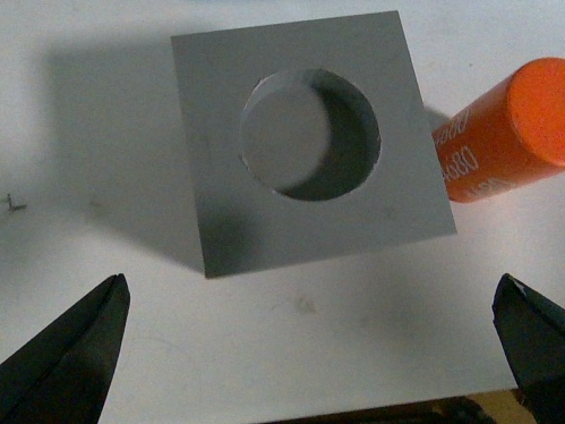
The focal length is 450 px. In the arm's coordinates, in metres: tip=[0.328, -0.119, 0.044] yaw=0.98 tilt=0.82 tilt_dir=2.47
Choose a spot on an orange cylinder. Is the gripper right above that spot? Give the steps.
Orange cylinder: pixel (541, 124)
Going straight down, the gripper lands at: (255, 301)
Gap right in the picture ≈ 0.096 m
Gap up in the picture ≈ 0.060 m
Picture right, in the arm's axes = (cos(yaw), sin(yaw)) = (cos(0.98), sin(0.98)) = (0.557, 0.830)
Picture up, in the arm's axes = (-sin(yaw), cos(yaw)) = (-0.830, 0.557)
Move = gap right × picture right + gap up × picture up = 0.096 × (0.557, 0.830) + 0.060 × (-0.830, 0.557) = (0.004, 0.113) m
Goal = tip + move = (0.328, -0.119) + (0.004, 0.113) = (0.332, -0.006) m
Distance to move = √(0.004² + 0.113²) = 0.113 m
Lined up (within 0.02 m)? 0.113 ≥ 0.02, so no
